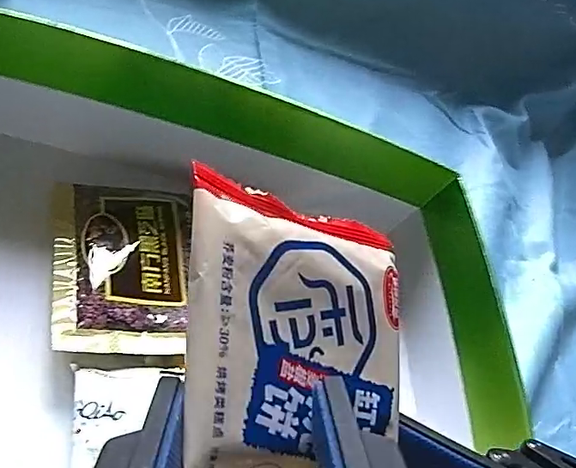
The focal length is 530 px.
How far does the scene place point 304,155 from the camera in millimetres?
264

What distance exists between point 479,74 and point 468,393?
385 millimetres

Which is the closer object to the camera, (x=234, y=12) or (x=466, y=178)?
(x=234, y=12)

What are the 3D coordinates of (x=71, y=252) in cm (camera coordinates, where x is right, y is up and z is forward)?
(-8.9, -0.7, 20.5)

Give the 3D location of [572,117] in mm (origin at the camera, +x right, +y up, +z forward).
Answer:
(369, 154, 599)

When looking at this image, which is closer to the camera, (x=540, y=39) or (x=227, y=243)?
(x=227, y=243)

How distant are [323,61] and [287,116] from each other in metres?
0.187

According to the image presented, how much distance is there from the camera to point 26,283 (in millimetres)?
198

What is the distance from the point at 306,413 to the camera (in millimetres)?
121

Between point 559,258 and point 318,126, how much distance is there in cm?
33.5

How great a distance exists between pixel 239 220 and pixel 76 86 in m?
0.136

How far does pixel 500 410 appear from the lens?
221 millimetres

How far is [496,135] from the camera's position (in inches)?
19.48

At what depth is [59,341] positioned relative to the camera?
0.178 metres

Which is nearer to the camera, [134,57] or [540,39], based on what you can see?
[134,57]

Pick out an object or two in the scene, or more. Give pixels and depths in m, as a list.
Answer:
- dark seaweed packet (120, 268): 0.209 m
- white snack packet (292, 302): 0.127 m

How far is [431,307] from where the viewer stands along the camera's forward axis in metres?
0.279

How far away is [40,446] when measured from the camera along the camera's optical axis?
0.546 ft
